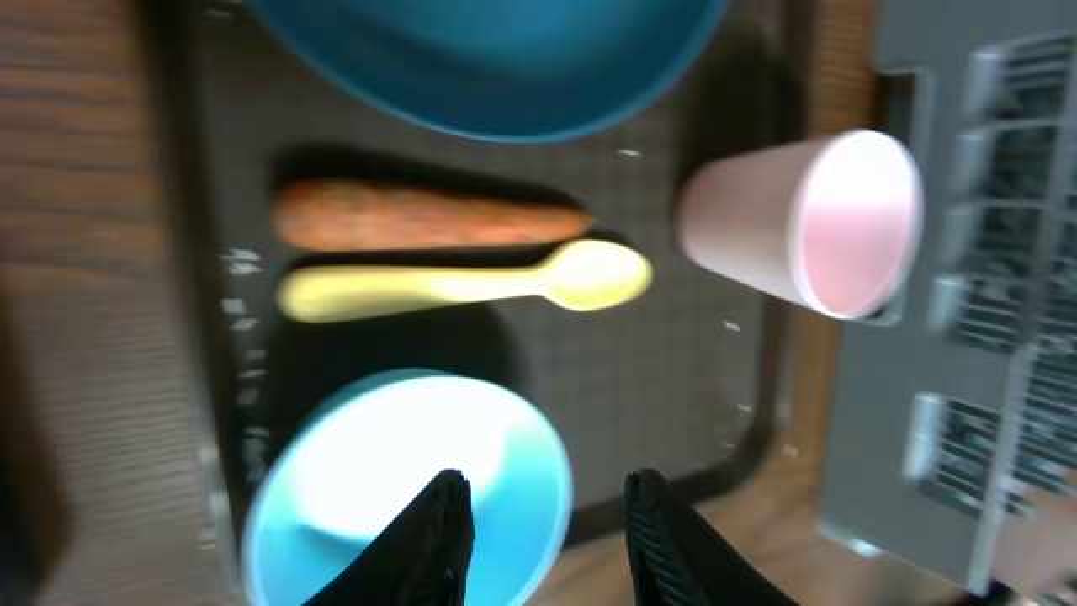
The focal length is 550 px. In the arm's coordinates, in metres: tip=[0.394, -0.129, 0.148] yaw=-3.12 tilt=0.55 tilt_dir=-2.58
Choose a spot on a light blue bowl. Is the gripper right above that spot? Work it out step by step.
Light blue bowl: pixel (308, 536)
Spot straight below the gripper: (371, 323)
Offset right in the image ≈ -0.030 m
Offset up in the image ≈ -0.087 m
Image right, in the arm's axes = (cos(yaw), sin(yaw)) = (cos(-3.12), sin(-3.12)) = (-1.000, -0.022)
Image up, in the arm's axes = (-sin(yaw), cos(yaw)) = (0.022, -1.000)
Move = offset right × image right + offset up × image up = -0.030 × (-1.000, -0.022) + (-0.087) × (0.022, -1.000) = (0.028, 0.088) m
Target = tip + move = (0.394, -0.129) + (0.028, 0.088) = (0.422, -0.041) m
Distance to move = √(0.028² + 0.088²) = 0.092 m
Lined up (within 0.02 m)? 0.092 ≥ 0.02, so no
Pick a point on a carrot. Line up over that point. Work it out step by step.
Carrot: pixel (339, 216)
Spot straight below the gripper: (371, 323)
Offset right in the image ≈ -0.013 m
Offset up in the image ≈ 0.045 m
Image right, in the arm's axes = (cos(yaw), sin(yaw)) = (cos(-3.12), sin(-3.12)) = (-1.000, -0.022)
Image up, in the arm's axes = (-sin(yaw), cos(yaw)) = (0.022, -1.000)
Move = offset right × image right + offset up × image up = -0.013 × (-1.000, -0.022) + 0.045 × (0.022, -1.000) = (0.014, -0.045) m
Target = tip + move = (0.394, -0.129) + (0.014, -0.045) = (0.408, -0.174) m
Distance to move = √(0.014² + (-0.045)²) = 0.047 m
Lined up already (within 0.02 m)? 0.047 ≥ 0.02, so no
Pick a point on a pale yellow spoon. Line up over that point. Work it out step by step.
Pale yellow spoon: pixel (593, 276)
Spot straight below the gripper: (371, 323)
Offset right in the image ≈ 0.100 m
Offset up in the image ≈ 0.016 m
Image right, in the arm's axes = (cos(yaw), sin(yaw)) = (cos(-3.12), sin(-3.12)) = (-1.000, -0.022)
Image up, in the arm's axes = (-sin(yaw), cos(yaw)) = (0.022, -1.000)
Move = offset right × image right + offset up × image up = 0.100 × (-1.000, -0.022) + 0.016 × (0.022, -1.000) = (-0.100, -0.018) m
Target = tip + move = (0.394, -0.129) + (-0.100, -0.018) = (0.294, -0.147) m
Distance to move = √((-0.100)² + (-0.018)²) = 0.102 m
Lined up already (within 0.02 m)? 0.102 ≥ 0.02, so no
